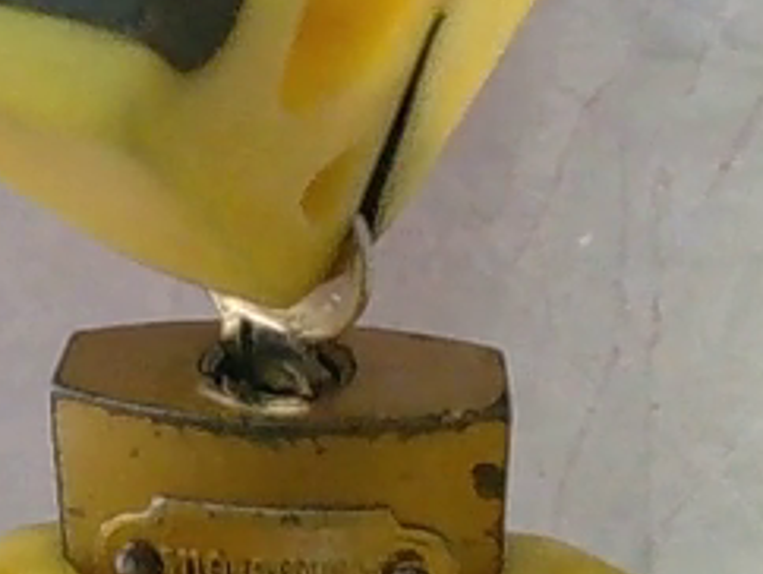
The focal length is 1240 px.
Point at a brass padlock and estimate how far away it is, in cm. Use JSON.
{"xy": [279, 525], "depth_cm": 7.7}
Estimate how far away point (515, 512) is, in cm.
19.2
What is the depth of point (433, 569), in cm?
7.8
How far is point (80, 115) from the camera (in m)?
0.046
